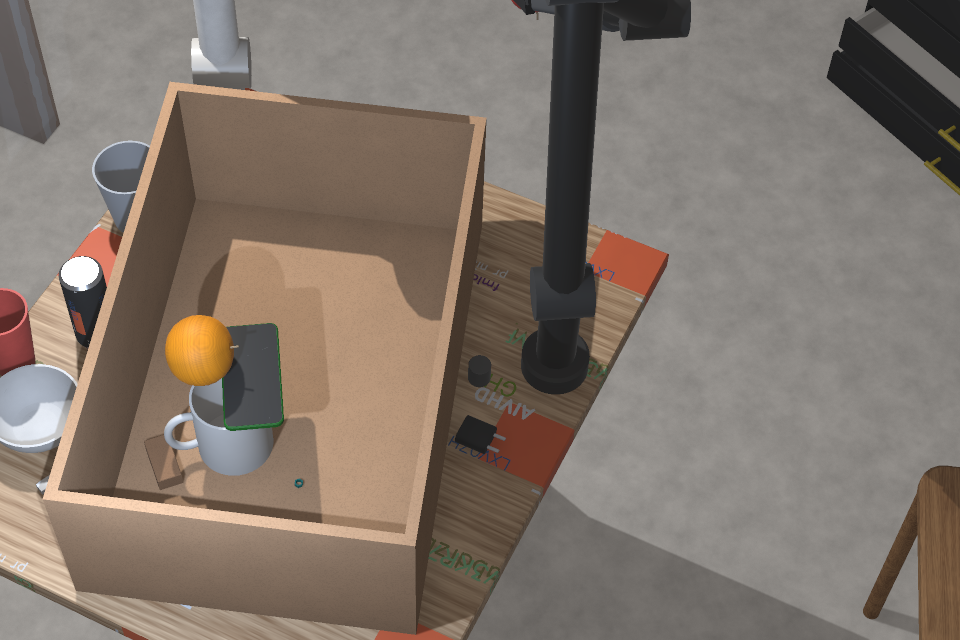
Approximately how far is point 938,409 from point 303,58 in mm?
1481

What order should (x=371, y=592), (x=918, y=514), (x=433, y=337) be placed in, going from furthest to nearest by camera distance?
(x=918, y=514), (x=433, y=337), (x=371, y=592)

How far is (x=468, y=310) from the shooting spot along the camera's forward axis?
91.46 inches

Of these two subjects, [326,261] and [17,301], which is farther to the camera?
[326,261]

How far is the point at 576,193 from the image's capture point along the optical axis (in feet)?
6.54

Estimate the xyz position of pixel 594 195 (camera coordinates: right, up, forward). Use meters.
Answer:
(0.228, 0.248, 3.568)

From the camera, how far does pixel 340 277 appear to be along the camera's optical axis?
2.34m

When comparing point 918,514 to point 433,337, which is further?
point 918,514

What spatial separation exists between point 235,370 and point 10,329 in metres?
0.33

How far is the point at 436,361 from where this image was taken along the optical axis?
2014 mm

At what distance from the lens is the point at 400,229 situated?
7.846 feet

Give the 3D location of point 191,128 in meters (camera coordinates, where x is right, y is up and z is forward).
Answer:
(-0.369, 0.245, 2.291)

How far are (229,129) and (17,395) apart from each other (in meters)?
0.43

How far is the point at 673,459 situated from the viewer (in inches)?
127.05

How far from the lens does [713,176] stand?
3603mm

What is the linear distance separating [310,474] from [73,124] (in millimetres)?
1694

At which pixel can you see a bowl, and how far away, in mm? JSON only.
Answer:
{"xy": [34, 407], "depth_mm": 2218}

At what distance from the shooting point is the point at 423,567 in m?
2.05

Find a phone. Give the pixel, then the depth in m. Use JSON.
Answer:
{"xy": [253, 379], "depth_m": 2.114}
